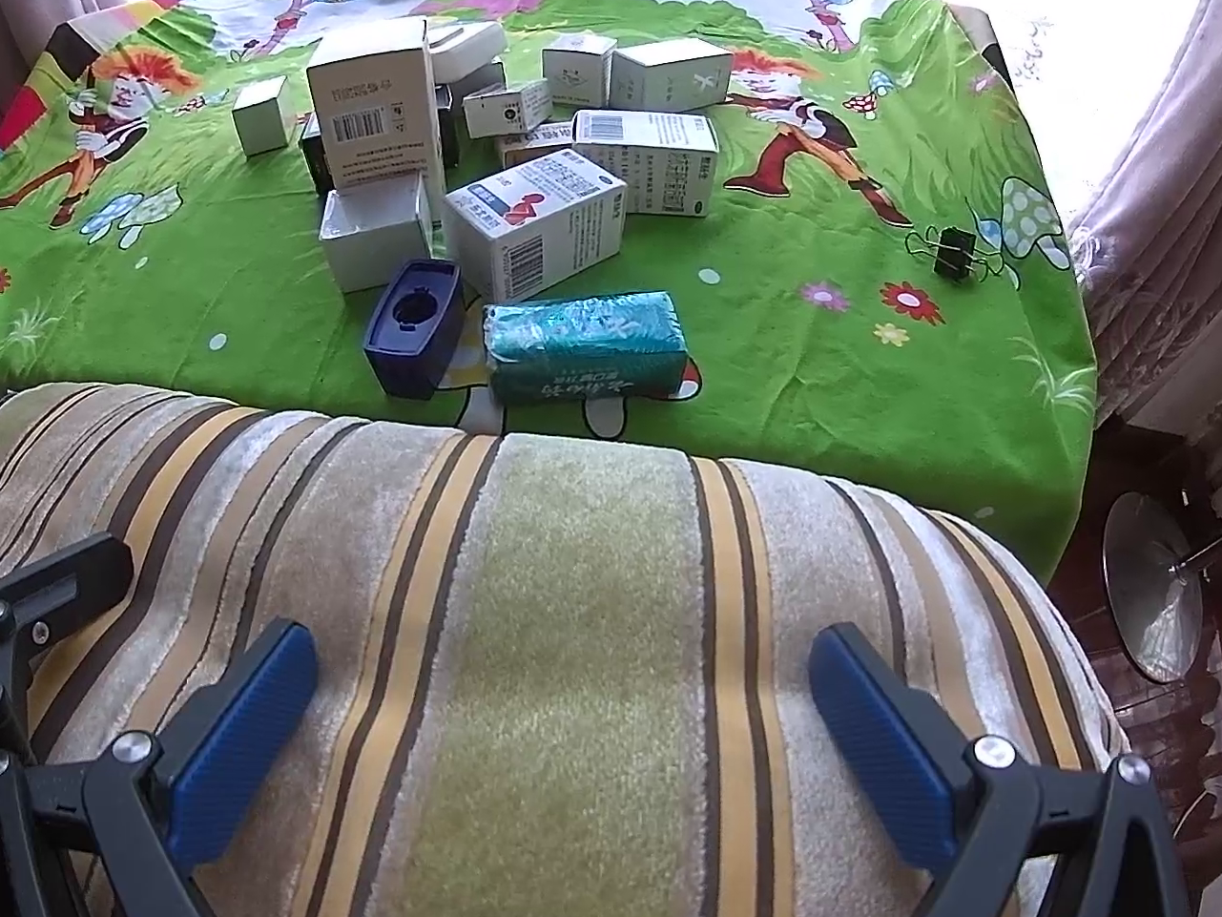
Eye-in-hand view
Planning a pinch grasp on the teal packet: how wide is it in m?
0.035 m or so.
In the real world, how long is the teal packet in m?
It's 0.068 m long.
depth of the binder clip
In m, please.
About 0.249 m.
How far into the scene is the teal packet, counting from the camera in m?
It's 0.195 m away.
